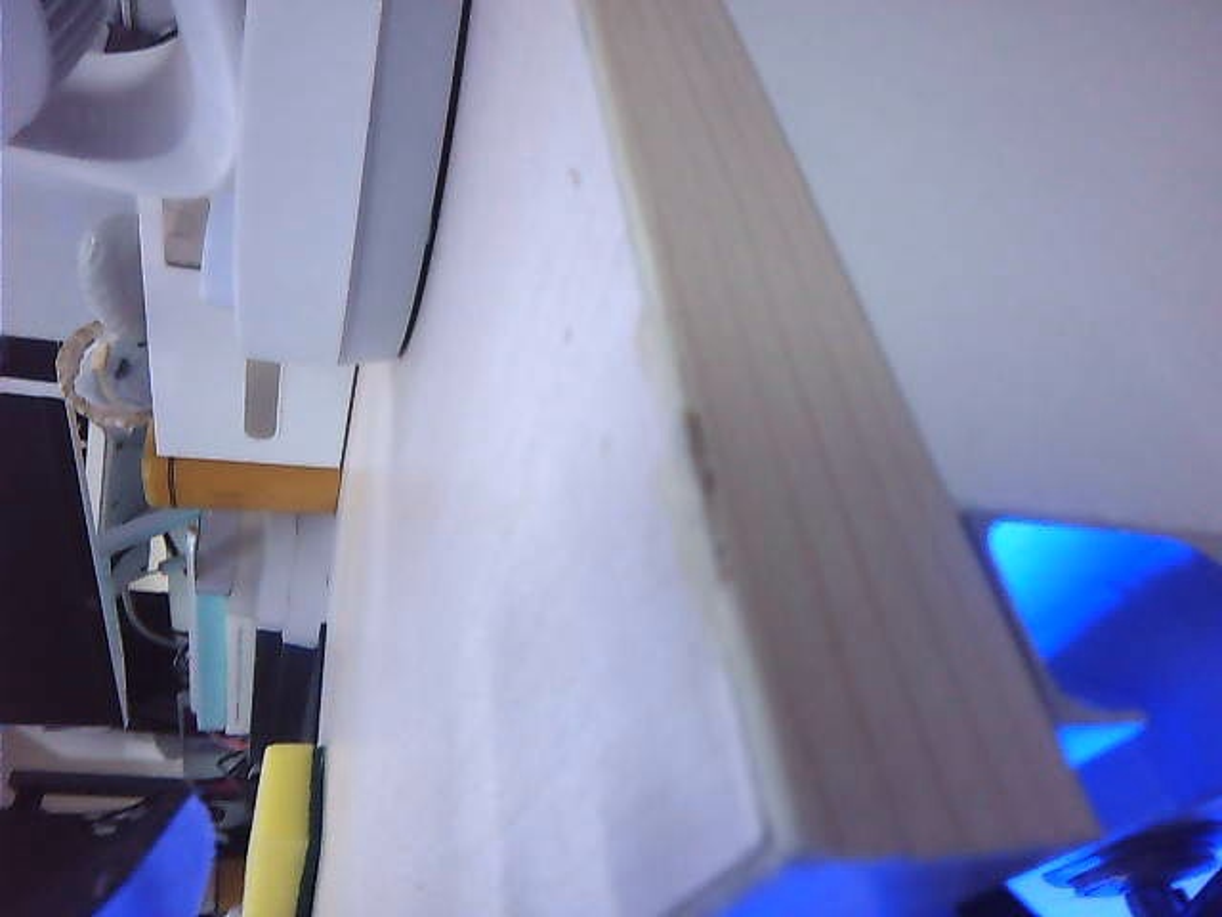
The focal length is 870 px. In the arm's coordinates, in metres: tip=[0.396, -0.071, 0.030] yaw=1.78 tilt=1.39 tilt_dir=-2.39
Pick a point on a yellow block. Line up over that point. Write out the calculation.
Yellow block: at (281, 807)
Going straight down, the gripper lands at: (540, 794)
Gap right in the image ≈ -0.409 m
Gap up in the image ≈ 0.022 m
Image right, in the arm's axes = (cos(yaw), sin(yaw)) = (cos(1.78), sin(1.78)) = (-0.208, 0.978)
Image up, in the arm's axes = (-sin(yaw), cos(yaw)) = (-0.978, -0.208)
Move = gap right × image right + gap up × image up = -0.409 × (-0.208, 0.978) + 0.022 × (-0.978, -0.208) = (0.064, -0.405) m
New position = tip + move = (0.396, -0.071) + (0.064, -0.405) = (0.460, -0.476) m
Length of the move = √(0.064² + (-0.405)²) = 0.410 m
Lined up before the move (within 0.02 m)? 0.410 ≥ 0.02, so no
